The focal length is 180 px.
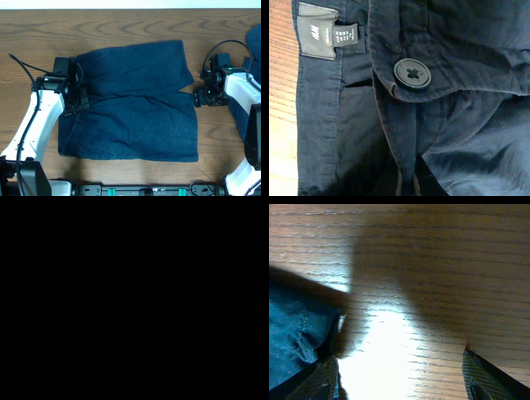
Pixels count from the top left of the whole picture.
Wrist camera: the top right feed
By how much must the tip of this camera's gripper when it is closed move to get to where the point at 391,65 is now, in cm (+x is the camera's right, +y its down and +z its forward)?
(-1.0, -6.1, 5.1)

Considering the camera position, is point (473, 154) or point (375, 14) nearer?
point (375, 14)

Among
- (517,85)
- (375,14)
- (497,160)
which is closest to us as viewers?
(375,14)

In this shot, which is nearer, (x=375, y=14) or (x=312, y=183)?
(x=375, y=14)

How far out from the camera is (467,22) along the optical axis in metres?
0.16

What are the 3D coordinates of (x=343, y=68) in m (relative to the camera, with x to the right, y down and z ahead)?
(-0.051, -0.027, 0.163)

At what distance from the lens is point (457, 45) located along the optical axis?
0.16 m

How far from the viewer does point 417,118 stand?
0.16 metres

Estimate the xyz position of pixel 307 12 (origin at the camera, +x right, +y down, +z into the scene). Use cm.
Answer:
(-7.4, -6.9, 14.4)

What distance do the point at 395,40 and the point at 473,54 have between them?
0.07m

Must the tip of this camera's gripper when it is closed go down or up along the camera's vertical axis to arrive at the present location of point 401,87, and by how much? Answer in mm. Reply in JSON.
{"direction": "up", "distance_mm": 42}

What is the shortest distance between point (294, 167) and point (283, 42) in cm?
13.3

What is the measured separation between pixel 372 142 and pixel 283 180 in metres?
0.12

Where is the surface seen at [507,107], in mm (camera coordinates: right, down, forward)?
(113, 9, 179)

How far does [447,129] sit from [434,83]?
0.168 feet

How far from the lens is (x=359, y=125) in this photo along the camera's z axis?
17.5cm

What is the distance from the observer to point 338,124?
17.9 cm

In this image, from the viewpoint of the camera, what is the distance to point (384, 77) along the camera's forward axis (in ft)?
0.46

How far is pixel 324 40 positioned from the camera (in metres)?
0.15

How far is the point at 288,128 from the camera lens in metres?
0.18

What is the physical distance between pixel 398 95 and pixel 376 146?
70mm

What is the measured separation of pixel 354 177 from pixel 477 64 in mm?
172

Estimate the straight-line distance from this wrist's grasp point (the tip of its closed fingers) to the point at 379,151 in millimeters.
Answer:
90

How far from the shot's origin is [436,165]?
0.612 feet

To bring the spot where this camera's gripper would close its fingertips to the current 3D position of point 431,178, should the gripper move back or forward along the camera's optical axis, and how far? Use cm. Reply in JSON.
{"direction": "back", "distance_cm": 3.1}

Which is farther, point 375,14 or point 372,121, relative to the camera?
point 372,121

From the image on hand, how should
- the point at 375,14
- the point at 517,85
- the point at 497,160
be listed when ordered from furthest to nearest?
the point at 497,160 > the point at 517,85 > the point at 375,14
